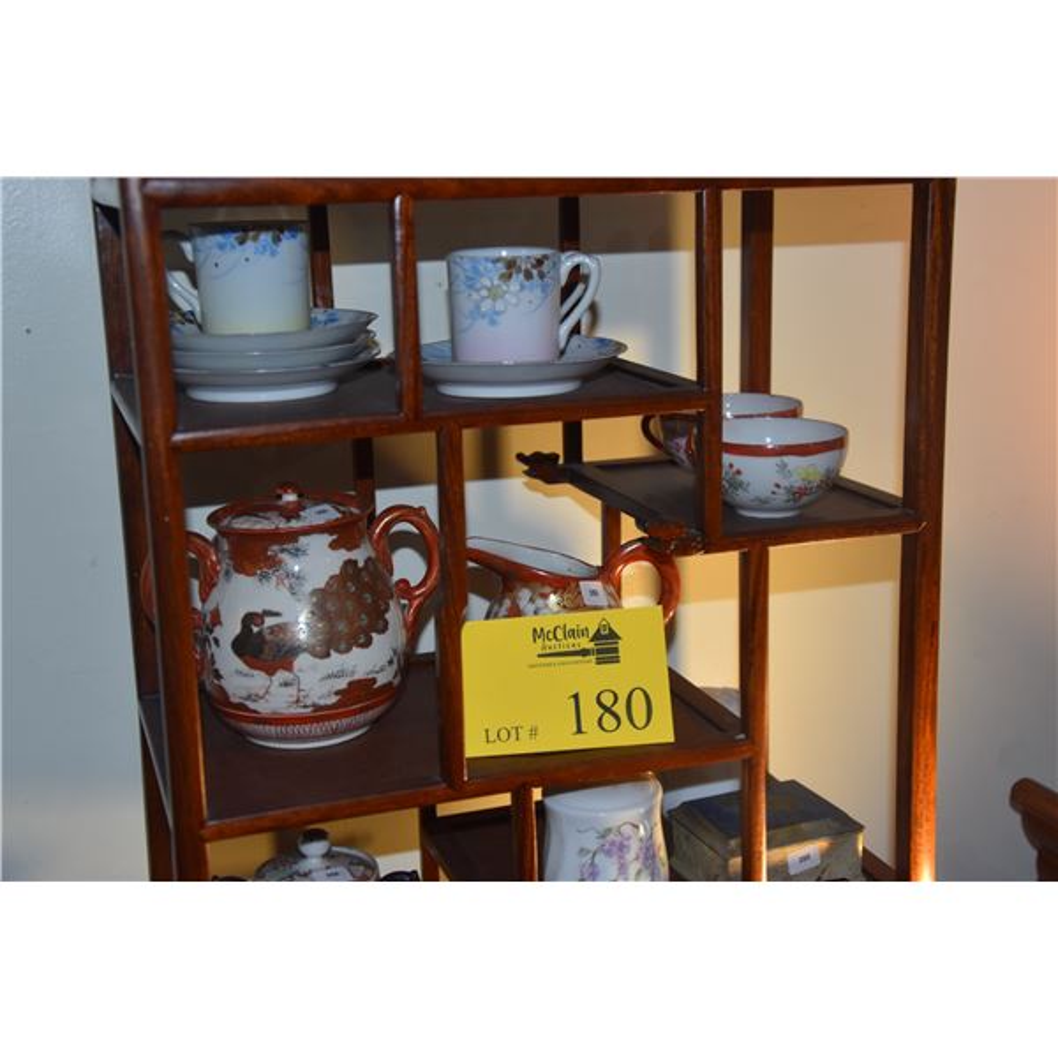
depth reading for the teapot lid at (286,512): 1.36 m
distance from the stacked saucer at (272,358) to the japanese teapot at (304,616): 0.16 m
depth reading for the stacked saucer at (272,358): 1.29 m
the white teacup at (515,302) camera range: 1.32 m
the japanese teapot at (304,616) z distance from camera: 1.34 m
